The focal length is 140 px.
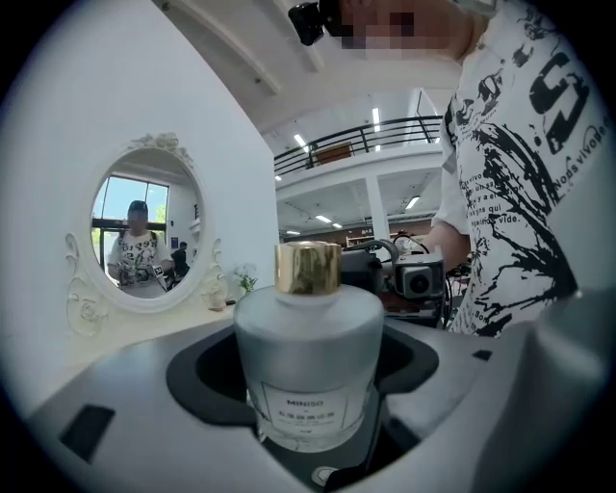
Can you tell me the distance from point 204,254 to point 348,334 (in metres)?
0.69

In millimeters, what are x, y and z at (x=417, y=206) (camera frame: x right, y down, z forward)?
(3762, -1380, 4234)

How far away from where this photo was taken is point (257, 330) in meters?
0.07

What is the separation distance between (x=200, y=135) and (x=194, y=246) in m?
0.58

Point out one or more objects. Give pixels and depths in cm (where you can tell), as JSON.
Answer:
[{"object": "gold cap", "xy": [309, 269]}, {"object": "frosted bottle", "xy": [309, 356], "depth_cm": 5.8}]

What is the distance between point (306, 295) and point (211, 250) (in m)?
0.68

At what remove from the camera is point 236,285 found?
701 mm

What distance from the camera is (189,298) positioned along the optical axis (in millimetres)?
471

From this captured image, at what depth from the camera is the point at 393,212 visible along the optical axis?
183.20 inches

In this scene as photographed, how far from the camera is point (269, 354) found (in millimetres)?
60

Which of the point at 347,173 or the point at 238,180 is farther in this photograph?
the point at 347,173

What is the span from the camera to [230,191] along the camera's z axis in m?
0.74

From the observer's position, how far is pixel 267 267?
3.308 ft

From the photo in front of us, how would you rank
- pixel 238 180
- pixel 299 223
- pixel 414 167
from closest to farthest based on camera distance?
pixel 238 180
pixel 414 167
pixel 299 223

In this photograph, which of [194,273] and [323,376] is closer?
[323,376]

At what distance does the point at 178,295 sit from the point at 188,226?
0.30 metres

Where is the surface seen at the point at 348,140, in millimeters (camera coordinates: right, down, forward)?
(984, -2575, 2984)

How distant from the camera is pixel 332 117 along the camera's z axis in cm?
307.6
